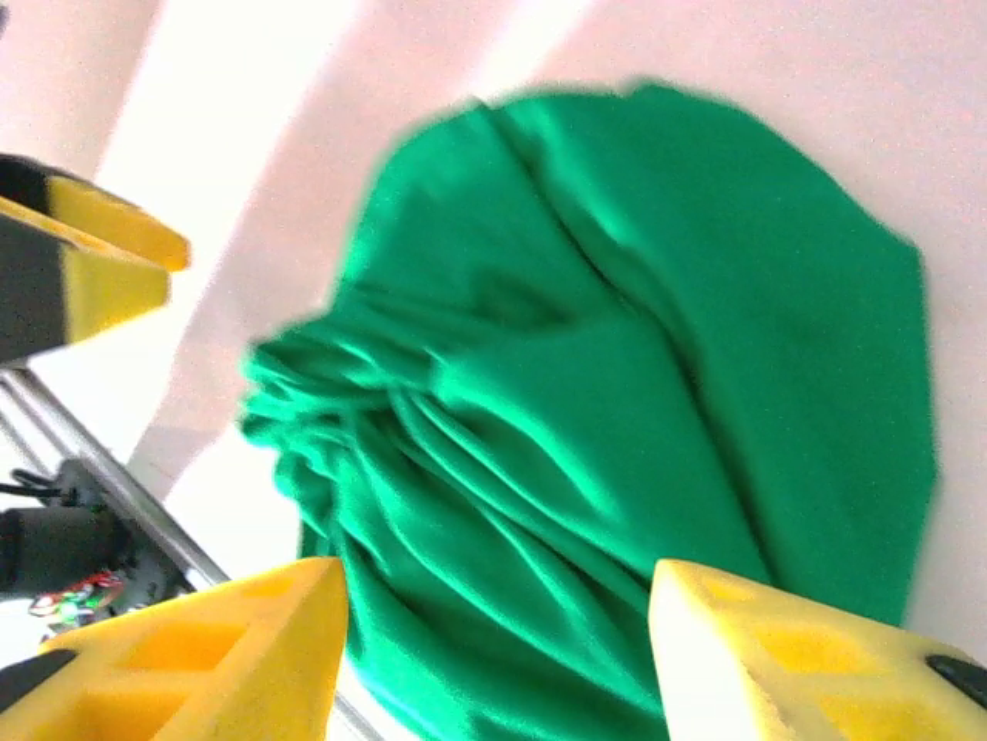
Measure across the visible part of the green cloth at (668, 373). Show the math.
Actual size ≈ 26.1 cm
Edges: (303, 546), (918, 256)
Size in pixels = sqrt((918 - 303)^2 + (546 - 256)^2) = 680 px
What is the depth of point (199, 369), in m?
0.436
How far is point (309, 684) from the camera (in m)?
0.078
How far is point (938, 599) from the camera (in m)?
0.187
